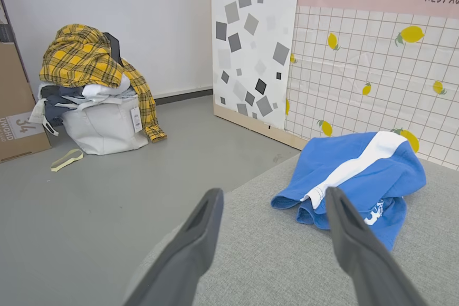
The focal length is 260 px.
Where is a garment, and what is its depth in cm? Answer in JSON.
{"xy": [354, 177], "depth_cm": 32.8}
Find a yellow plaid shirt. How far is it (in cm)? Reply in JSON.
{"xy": [85, 60], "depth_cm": 94.8}
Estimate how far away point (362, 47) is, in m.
0.91
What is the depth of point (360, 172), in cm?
33.5
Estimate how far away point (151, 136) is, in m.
1.26
